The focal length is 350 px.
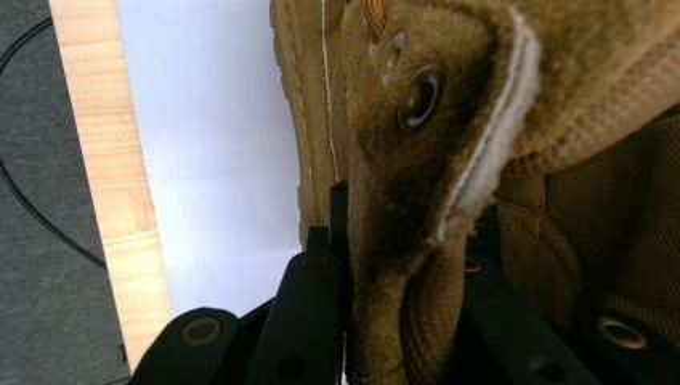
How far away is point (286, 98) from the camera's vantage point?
253mm

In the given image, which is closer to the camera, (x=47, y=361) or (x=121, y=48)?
(x=121, y=48)

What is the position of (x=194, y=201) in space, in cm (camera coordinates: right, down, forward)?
(-10.7, 0.6, 25.6)

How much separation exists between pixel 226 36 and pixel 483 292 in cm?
24.0

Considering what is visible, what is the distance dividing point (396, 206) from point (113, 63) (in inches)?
10.70

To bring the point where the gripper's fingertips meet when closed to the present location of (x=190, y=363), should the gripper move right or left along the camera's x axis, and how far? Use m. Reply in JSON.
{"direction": "left", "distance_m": 0.033}

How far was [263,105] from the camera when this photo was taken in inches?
9.94

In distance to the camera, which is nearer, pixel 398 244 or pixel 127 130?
pixel 398 244

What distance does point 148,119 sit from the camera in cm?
24.3

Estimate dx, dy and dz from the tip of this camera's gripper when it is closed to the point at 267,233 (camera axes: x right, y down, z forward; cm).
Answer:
(-6.6, 2.4, 15.5)

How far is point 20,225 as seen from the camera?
2.761ft

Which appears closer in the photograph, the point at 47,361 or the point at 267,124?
the point at 267,124

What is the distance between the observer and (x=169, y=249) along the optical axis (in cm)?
25.9

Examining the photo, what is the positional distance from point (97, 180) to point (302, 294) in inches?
10.22

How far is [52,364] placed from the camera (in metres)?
0.920

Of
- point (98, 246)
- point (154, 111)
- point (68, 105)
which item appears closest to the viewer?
point (154, 111)

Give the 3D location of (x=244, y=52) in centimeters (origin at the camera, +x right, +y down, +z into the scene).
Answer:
(-6.7, -9.9, 24.5)

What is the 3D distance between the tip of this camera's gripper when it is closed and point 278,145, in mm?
161

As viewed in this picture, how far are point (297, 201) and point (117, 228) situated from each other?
140 millimetres

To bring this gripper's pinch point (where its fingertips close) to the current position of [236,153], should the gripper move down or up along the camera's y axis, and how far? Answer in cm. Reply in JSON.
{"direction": "up", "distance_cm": 3.6}

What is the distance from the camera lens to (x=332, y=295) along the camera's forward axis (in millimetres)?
69

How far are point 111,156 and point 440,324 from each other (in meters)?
0.275

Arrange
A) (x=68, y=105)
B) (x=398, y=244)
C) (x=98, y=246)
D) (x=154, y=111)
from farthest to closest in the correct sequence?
(x=98, y=246), (x=68, y=105), (x=154, y=111), (x=398, y=244)

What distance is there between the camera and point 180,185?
253mm

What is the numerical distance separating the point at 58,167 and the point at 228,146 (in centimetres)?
81.0

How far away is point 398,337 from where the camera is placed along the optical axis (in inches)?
2.57

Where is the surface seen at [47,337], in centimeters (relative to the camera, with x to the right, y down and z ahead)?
(-76.6, 37.9, 90.4)
